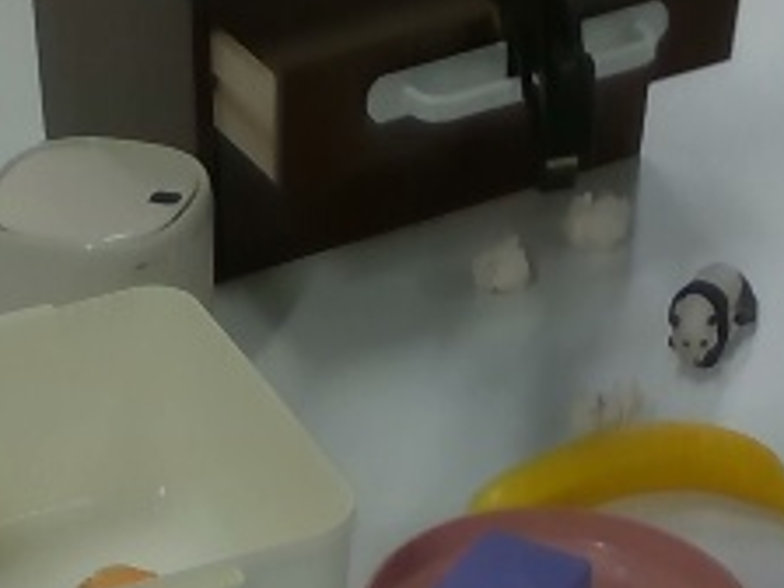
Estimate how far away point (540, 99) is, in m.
1.165
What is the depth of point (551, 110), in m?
1.134
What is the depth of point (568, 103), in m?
1.135
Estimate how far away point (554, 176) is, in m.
1.191
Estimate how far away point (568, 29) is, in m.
1.135
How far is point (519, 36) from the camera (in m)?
1.160
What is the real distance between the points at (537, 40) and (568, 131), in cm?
5.2
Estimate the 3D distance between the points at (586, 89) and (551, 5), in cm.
4.8
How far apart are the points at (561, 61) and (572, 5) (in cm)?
3.0
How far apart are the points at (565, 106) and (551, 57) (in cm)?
3.2
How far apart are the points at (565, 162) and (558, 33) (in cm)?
7.9
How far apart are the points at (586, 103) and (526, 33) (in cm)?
5.7
